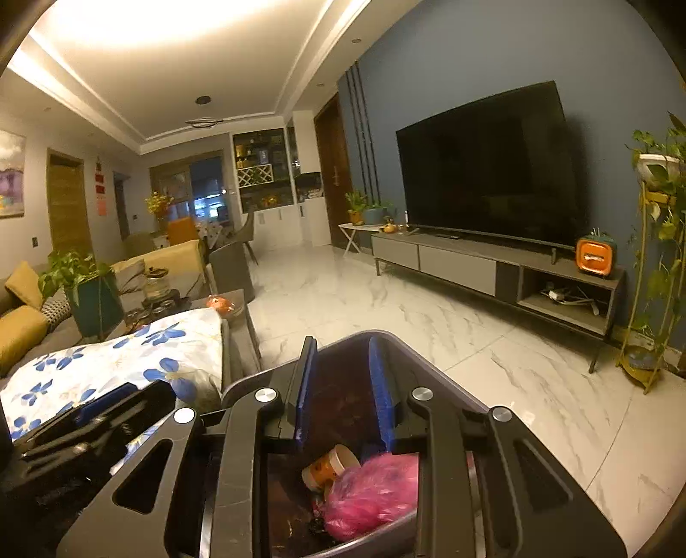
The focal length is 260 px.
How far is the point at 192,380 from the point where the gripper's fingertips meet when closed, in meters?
0.265

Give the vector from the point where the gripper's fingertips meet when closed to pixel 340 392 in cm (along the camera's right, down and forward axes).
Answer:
(-0.3, 11.8, 21.8)

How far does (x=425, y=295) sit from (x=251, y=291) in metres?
1.481

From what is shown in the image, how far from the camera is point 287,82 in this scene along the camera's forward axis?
298.9 cm

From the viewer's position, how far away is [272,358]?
1.372m

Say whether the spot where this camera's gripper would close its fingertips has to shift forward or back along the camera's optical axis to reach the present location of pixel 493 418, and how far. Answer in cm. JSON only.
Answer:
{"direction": "back", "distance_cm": 6.9}

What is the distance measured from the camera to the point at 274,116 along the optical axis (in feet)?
14.065

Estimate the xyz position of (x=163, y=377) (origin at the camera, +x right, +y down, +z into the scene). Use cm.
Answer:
(-23.5, 12.7, 27.6)

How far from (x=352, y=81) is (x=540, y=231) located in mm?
2786

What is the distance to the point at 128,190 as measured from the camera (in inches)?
146.71

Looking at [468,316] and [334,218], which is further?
[334,218]

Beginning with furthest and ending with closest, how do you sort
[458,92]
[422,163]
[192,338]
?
[422,163], [458,92], [192,338]

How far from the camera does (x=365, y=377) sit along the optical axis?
1.164ft

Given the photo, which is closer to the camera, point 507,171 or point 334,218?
point 507,171

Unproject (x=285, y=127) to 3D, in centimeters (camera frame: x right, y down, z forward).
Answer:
(-108.8, -296.7, 442.9)

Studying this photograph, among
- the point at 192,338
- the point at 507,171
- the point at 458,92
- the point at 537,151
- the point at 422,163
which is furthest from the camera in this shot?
the point at 422,163

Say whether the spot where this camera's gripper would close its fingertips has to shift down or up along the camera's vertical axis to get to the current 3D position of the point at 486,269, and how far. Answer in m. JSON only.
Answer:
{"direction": "up", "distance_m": 0.098}

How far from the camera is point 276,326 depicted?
1.765m

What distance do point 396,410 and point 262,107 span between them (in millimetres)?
5023

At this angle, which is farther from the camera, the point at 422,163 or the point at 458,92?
the point at 422,163

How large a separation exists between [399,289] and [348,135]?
2222mm

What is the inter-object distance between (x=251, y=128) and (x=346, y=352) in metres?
5.204

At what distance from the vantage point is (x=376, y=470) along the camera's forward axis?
22.9cm

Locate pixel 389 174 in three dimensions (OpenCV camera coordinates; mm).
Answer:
(485, -1094, 2533)

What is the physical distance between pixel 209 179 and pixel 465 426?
5377mm

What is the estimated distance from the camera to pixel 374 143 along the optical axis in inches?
101.72

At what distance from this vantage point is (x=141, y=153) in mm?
3480
